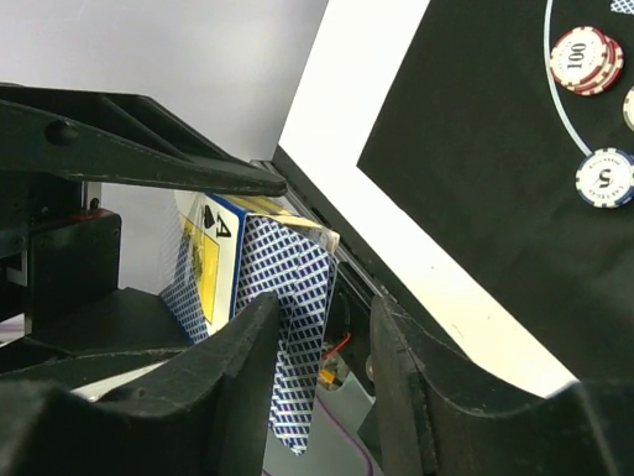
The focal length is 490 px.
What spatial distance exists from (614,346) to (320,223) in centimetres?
35.7

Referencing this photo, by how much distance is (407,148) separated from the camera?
0.485 m

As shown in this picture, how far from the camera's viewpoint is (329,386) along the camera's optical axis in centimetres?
57.7

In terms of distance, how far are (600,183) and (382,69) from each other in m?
0.268

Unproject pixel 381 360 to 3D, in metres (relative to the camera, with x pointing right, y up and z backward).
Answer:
(0.015, -0.029, -0.114)

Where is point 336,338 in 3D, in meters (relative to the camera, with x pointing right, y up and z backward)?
(0.022, -0.111, -0.538)

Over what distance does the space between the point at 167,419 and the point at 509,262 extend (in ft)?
1.255

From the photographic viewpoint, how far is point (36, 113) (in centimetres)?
15.0

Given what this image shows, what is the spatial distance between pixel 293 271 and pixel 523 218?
296 mm

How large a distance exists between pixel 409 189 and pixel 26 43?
42.8cm

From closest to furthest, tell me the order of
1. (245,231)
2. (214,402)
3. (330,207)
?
(214,402) < (245,231) < (330,207)

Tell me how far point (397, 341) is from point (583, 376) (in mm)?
305

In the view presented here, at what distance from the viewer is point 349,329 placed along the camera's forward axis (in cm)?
53.8

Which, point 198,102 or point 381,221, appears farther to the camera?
point 198,102

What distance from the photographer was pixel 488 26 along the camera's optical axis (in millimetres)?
409

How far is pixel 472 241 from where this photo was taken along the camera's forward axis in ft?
1.376

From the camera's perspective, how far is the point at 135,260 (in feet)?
2.436

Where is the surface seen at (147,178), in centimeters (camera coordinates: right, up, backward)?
(-5.9, 2.1, -17.1)

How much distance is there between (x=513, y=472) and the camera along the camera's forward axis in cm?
4.3

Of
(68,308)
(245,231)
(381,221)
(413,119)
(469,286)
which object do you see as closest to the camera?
(245,231)

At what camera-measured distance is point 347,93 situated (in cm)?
56.1

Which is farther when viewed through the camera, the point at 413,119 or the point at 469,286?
the point at 413,119
